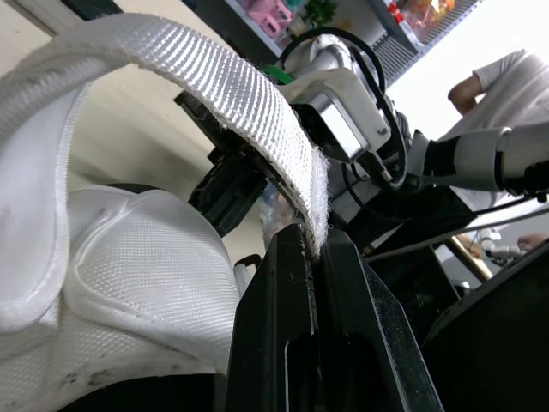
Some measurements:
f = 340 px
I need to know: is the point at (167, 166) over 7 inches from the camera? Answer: Yes.
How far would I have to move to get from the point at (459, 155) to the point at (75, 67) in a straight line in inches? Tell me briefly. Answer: The distance of the point at (459, 155) from the point at (75, 67) is about 14.6 inches.
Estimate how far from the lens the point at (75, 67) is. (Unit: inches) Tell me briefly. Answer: The point at (75, 67) lies at roughly 2.4 inches from the camera.
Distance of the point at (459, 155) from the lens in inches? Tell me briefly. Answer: In camera coordinates, the point at (459, 155) has a depth of 13.7 inches.
